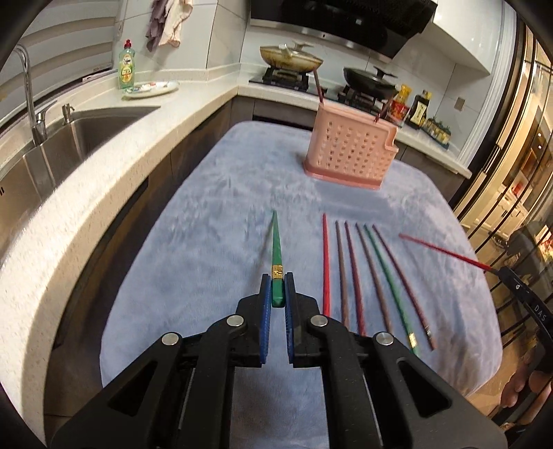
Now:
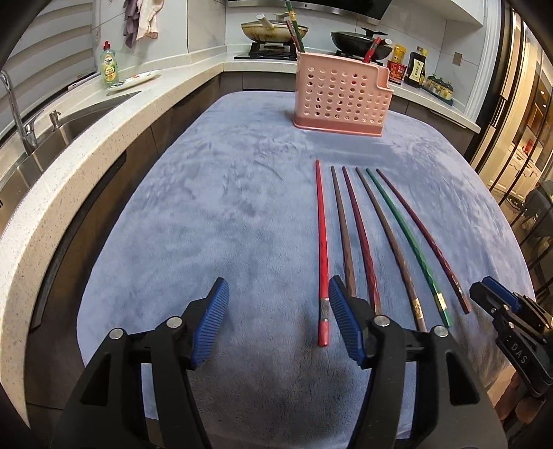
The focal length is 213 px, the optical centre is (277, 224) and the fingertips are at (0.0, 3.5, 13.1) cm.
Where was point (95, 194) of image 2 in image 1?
[119, 219]
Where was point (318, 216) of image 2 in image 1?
[324, 268]
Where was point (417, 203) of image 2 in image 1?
[403, 257]
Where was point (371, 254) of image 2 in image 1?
[362, 301]
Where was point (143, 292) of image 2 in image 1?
[177, 322]
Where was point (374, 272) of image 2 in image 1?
[363, 316]
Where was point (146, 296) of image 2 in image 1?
[180, 326]
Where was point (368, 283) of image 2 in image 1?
[358, 325]
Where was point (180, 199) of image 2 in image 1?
[206, 238]
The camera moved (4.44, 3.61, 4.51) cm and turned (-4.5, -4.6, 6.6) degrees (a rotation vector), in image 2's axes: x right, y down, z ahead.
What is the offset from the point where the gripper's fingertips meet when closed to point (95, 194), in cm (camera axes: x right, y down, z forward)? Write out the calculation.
In image 1: (119, 219)
Lens distortion: too large to triangulate
Depth by eye ≈ 20.3 cm
Right of the camera ≈ -24.1 cm
Down from the camera ≈ -3.9 cm
Offset = (right, down, depth) − fingertips = (-24.1, -3.9, 20.3) − (0.0, 3.5, 13.1) = (-24.1, -7.4, 7.2) cm
Between the fingers? no
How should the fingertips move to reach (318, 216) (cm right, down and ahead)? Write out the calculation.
In image 1: (324, 268)
Lens distortion: small
With the camera's turn undone = (324, 268) rotated by (4.5, 4.6, -6.6) degrees = (345, 245)
Disparity in y = 245 − 216 = 29 px
Pixels from centre = 245 − 224 = 21 px
Depth = (focal length × move down − pixels from centre × move ahead) ÷ disparity = (213 × 3.61 − 21 × 4.51) ÷ 29 = (768.93 − 94.71) ÷ 29 = 674.22 ÷ 29 = 23.2 cm
Right of the camera ≈ 4.6 cm
Down from the camera ≈ -0.8 cm
Offset = (right, down, depth) − fingertips = (4.6, -0.8, 23.2) − (0.0, 3.5, 13.1) = (4.6, -4.3, 10.1) cm
Between the fingers? no
